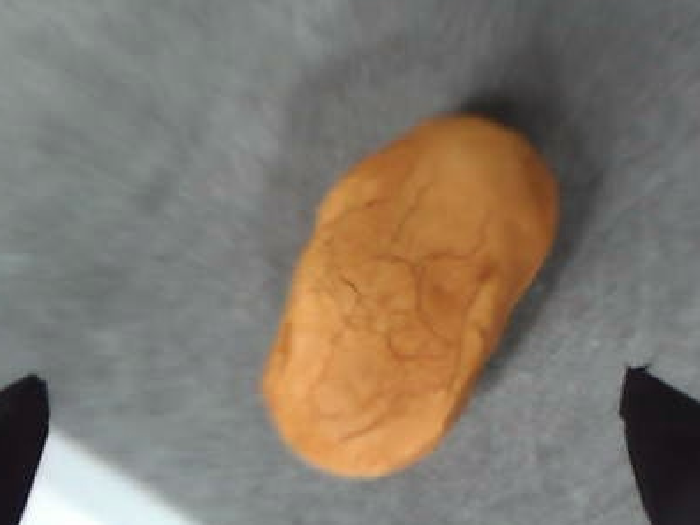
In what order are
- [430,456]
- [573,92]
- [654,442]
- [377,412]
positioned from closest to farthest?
[654,442]
[377,412]
[573,92]
[430,456]

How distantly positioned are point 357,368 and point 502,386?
5.6cm

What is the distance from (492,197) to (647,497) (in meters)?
0.07

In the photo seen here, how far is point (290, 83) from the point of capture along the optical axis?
0.714ft

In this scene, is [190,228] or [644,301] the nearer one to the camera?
[644,301]

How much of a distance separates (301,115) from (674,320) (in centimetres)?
11.0

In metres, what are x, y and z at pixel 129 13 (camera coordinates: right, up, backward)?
(-0.064, 0.072, -0.226)

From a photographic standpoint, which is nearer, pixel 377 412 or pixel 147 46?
pixel 377 412

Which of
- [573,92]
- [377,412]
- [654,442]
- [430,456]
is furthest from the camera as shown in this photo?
[430,456]

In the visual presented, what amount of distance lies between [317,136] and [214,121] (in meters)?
0.03

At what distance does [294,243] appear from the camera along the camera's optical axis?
0.23m

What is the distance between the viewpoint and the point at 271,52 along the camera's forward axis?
0.713 feet

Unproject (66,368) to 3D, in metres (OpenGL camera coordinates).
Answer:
(-0.089, -0.033, -0.251)

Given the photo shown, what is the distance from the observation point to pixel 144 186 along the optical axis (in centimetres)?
23.4

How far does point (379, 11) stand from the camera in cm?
20.8

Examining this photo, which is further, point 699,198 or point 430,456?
point 430,456

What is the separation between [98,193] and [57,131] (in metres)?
0.02

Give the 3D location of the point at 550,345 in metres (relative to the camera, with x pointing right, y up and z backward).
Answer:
(0.052, -0.022, -0.211)

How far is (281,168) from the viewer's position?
22.2 cm

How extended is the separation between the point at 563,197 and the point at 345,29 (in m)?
0.07

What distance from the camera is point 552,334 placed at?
0.21 meters

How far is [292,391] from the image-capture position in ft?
0.60

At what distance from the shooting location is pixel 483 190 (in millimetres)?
170
